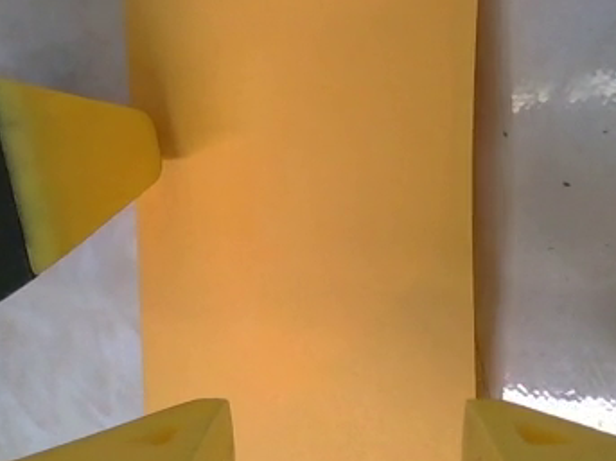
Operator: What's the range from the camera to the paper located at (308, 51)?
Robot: 0.134 m.
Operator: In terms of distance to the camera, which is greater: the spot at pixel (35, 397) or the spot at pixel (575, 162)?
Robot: The spot at pixel (35, 397).
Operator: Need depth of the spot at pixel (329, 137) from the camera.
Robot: 0.134 m.
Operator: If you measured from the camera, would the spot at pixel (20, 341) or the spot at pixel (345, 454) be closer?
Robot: The spot at pixel (345, 454).
